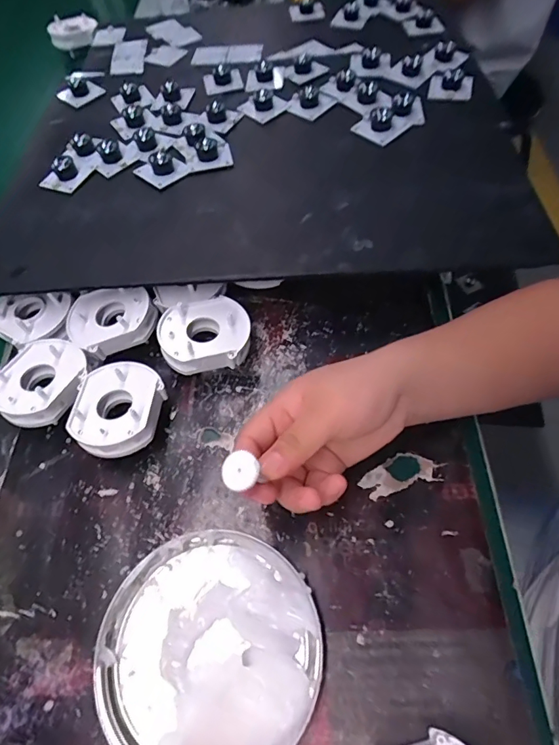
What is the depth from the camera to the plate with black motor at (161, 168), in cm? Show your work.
Opposite edges: (148, 184), (177, 157)
True size parallel to the image plane ≈ 3.8 cm
Size in the image = √((177 − 148)² + (184 − 157)²) = 40 px
Focal length ≈ 450 px
Depth = focal length × true size / size in the image = 450 × 3.8 / 40 = 42.8 cm
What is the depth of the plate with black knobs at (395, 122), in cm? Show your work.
Opposite edges: (355, 134), (419, 97)
True size parallel to the image plane ≈ 7.4 cm
Size in the image = √((419 − 355)² + (134 − 97)²) = 74 px
Depth = focal length × true size / size in the image = 450 × 7.4 / 74 = 45.0 cm
